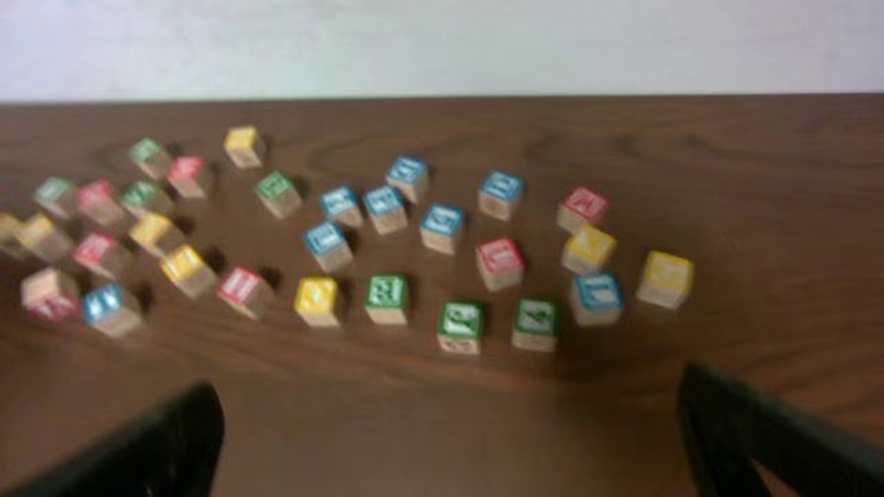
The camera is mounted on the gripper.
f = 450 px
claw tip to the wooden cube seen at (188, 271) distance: 15 inches
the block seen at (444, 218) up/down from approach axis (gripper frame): down by 3 inches
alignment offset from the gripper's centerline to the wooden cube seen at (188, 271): left by 9 inches, down by 5 inches
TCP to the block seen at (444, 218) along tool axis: 12 inches
